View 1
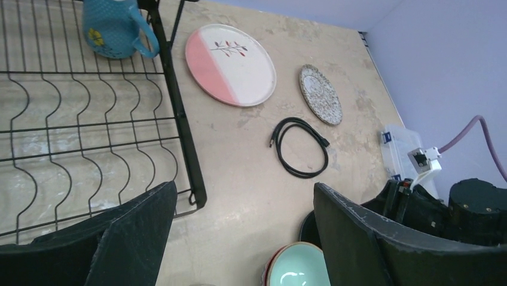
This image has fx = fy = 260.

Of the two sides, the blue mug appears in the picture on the left.
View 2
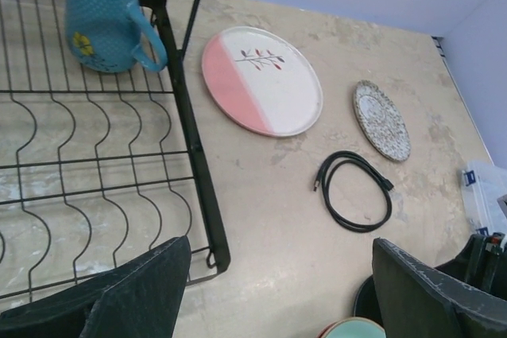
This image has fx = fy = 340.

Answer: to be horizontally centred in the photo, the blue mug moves right.
